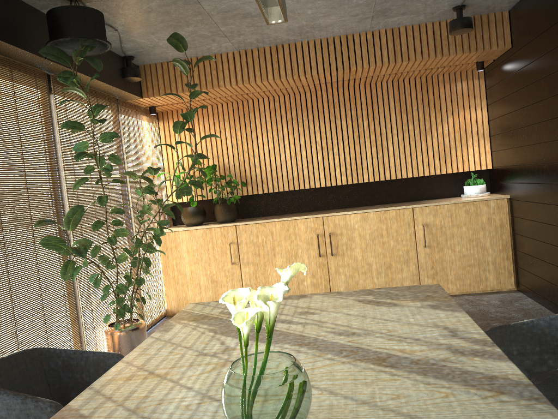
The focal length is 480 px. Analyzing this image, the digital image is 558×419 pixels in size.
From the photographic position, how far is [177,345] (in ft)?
8.61

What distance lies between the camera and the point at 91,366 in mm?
2905

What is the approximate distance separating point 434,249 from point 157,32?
4.39 metres

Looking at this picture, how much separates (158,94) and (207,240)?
83.4 inches

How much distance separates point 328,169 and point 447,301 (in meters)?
4.50

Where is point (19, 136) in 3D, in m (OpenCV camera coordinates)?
(-2.25, -0.64, 4.20)

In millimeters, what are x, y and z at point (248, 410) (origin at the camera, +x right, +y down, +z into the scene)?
(-91, 594, 1430)

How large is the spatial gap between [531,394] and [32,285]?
3.90 m

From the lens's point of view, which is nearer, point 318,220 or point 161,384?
point 161,384

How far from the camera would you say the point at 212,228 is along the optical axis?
22.6 ft

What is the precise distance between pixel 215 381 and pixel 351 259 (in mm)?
4778

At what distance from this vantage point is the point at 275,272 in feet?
22.4

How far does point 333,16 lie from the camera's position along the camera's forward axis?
17.3 ft

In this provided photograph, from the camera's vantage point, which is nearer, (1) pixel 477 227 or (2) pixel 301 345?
(2) pixel 301 345

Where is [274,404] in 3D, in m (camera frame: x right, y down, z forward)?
(-0.01, 0.57, 1.42)

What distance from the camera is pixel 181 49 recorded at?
4714mm

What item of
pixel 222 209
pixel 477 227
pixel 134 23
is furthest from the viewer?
pixel 222 209

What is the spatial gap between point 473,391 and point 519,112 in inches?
194

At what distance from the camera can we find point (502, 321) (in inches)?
208

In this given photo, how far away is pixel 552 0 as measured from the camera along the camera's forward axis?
464 cm

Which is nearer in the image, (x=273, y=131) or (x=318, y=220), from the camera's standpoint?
(x=318, y=220)

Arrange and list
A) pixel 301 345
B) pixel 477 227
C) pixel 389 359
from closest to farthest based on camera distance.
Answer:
pixel 389 359
pixel 301 345
pixel 477 227

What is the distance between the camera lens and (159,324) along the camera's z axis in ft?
22.0
